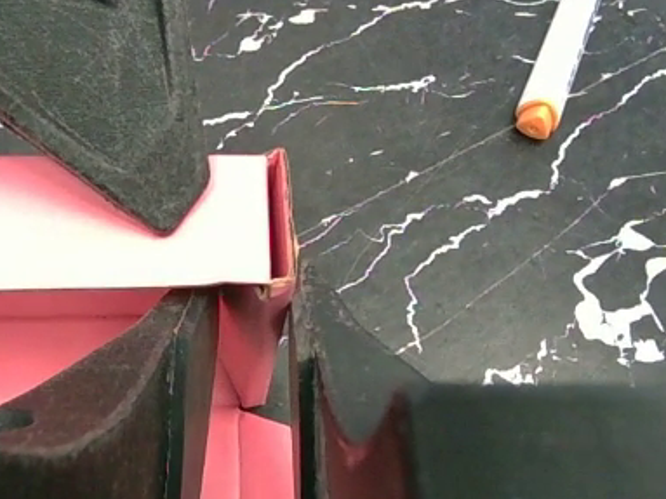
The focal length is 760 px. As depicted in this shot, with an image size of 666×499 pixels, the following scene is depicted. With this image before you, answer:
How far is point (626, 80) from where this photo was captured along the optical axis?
251 mm

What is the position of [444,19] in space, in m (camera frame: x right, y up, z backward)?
(0.038, 0.079, -0.255)

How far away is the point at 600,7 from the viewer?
0.27 meters

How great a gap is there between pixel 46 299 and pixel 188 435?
0.06 metres

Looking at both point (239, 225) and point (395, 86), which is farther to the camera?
point (395, 86)

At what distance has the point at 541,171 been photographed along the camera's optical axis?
0.23 m

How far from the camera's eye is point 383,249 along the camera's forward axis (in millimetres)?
211

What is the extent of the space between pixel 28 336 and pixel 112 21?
9.4 centimetres

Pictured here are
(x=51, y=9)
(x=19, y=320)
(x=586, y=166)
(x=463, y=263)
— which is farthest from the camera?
(x=586, y=166)

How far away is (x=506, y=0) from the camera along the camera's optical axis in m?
0.26

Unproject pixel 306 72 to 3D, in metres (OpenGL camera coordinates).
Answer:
(-0.009, 0.057, -0.237)

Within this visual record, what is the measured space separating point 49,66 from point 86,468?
6.3cm

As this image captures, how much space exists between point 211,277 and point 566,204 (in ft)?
0.46

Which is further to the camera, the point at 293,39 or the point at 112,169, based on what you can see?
the point at 293,39

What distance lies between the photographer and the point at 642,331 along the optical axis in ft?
0.69

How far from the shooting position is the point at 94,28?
4.18 inches

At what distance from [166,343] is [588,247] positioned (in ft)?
0.49

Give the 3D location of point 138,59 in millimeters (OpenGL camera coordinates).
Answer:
(-29, 28, -110)

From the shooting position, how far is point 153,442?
9.7cm

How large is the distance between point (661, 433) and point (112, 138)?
0.304 feet

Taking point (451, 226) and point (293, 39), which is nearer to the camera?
point (451, 226)

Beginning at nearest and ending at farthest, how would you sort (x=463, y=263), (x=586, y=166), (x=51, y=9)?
(x=51, y=9)
(x=463, y=263)
(x=586, y=166)

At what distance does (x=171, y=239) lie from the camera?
0.385 feet
